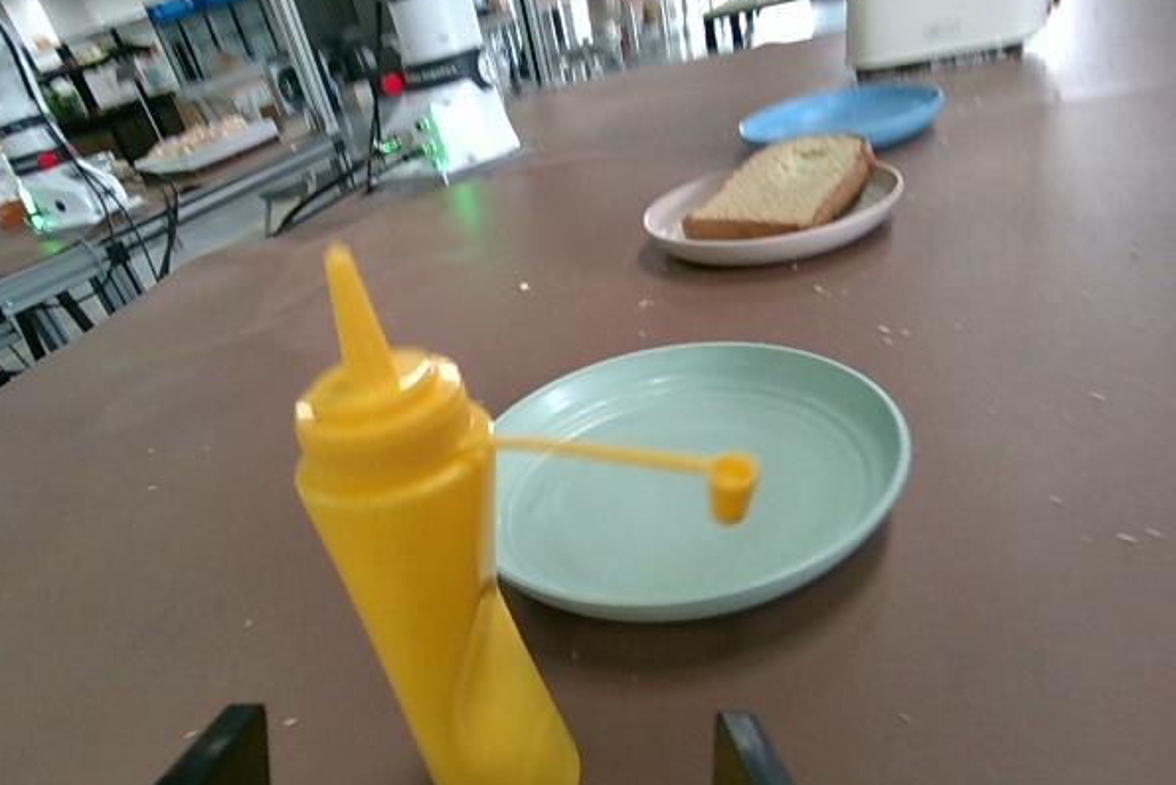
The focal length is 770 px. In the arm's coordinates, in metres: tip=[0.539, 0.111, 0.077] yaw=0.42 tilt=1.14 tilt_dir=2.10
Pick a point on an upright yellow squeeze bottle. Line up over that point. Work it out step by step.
Upright yellow squeeze bottle: pixel (435, 584)
Going straight down, the gripper lands: below the picture
Gap right in the picture ~ -0.005 m
Gap up in the picture ~ 0.013 m
Picture right, in the arm's axes = (cos(yaw), sin(yaw)) = (cos(0.42), sin(0.42)) = (0.913, 0.408)
Picture up, in the arm's axes = (-sin(yaw), cos(yaw)) = (-0.408, 0.913)
Move = gap right * picture right + gap up * picture up = -0.005 * (0.913, 0.408) + 0.013 * (-0.408, 0.913) = (-0.010, 0.010) m
New position = tip + move = (0.539, 0.111) + (-0.010, 0.010) = (0.529, 0.121) m
Distance to move = sqrt((-0.010)**2 + 0.010**2) = 0.014 m
Lined up before the move (within 0.02 m)? 0.014 < 0.02, so yes
